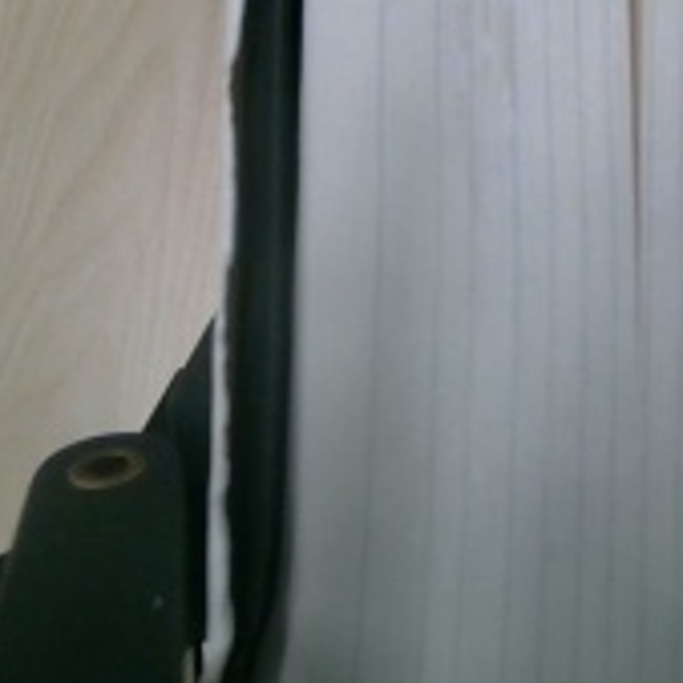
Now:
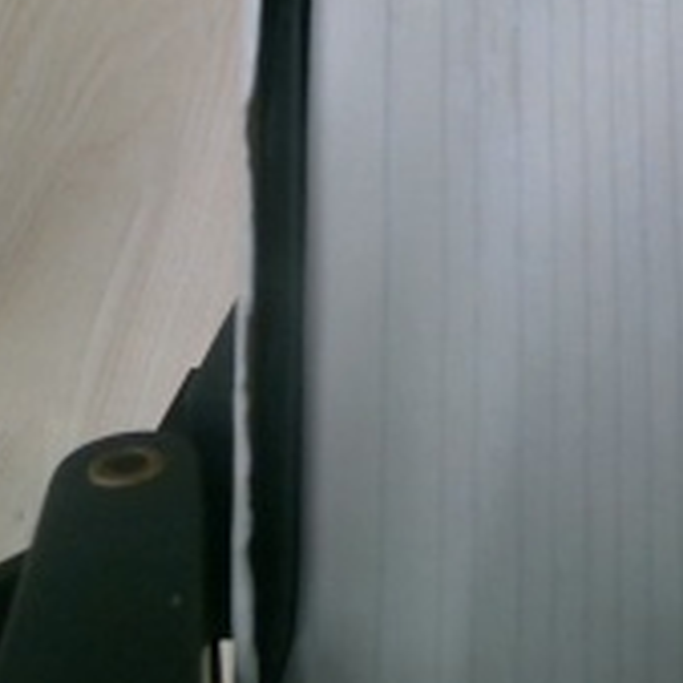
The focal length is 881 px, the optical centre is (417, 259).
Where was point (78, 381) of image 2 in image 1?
hidden
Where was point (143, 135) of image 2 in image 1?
[81, 384]
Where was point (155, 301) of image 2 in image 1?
hidden
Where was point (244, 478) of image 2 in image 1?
on the gripper
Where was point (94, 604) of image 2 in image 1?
on the gripper
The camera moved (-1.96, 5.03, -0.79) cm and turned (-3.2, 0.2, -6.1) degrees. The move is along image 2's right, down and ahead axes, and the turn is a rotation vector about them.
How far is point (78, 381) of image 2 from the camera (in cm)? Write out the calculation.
Same point in image 1: hidden, so can't triangulate
Estimated depth ≈ 25.7 cm
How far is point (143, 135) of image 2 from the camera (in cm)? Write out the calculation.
Same point in image 1: (81, 384)
Lens distortion: small
With the camera's turn undone = (81, 384) rotated by (3.2, -0.2, 6.1) degrees = (70, 298)
Parallax in y = 298 − 135 = 163 px
Pixels from centre = 298 − 259 = 39 px
Depth = (focal length × move down − pixels from centre × move ahead) ÷ parallax = (881 × 5.03 − 39 × (-0.79)) ÷ 163 = (4431.43 − (-30.81)) ÷ 163 = 4462.24 ÷ 163 = 27.4 cm
